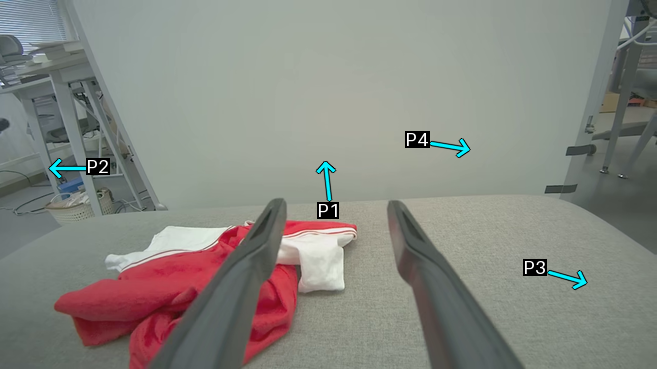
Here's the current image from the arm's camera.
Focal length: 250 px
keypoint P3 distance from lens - 25.0 cm.
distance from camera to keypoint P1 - 66.1 cm.
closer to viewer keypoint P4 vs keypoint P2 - Keypoint P4.
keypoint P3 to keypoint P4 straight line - 37.0 cm.
